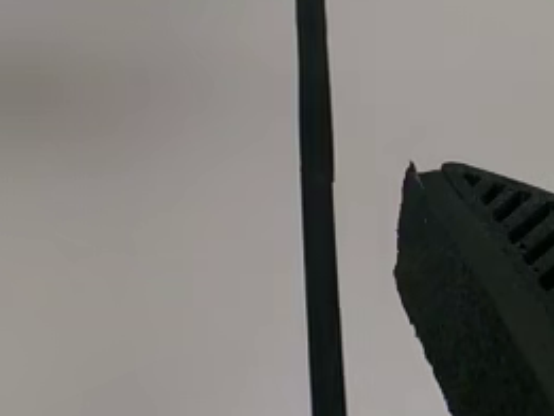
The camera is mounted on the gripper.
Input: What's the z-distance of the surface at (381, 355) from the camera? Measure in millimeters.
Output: about 445 mm
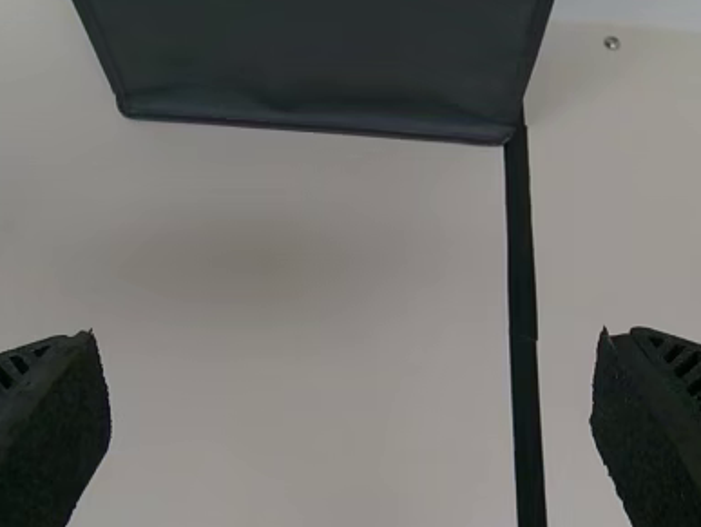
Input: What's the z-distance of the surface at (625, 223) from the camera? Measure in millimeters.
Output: about 500 mm
